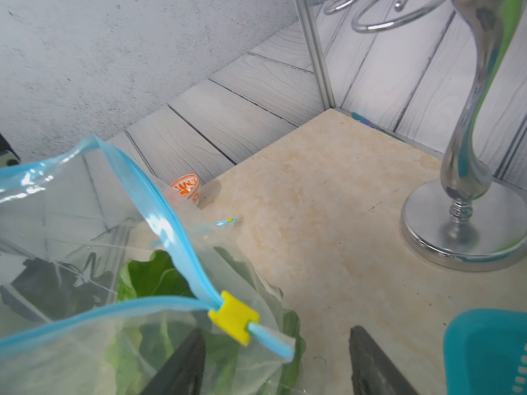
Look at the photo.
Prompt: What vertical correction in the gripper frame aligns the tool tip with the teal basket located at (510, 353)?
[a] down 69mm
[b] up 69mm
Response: [a]

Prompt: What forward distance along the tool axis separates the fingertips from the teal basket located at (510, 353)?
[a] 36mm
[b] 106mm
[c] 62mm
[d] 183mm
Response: [a]

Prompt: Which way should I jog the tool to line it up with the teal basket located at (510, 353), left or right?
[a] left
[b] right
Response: [b]

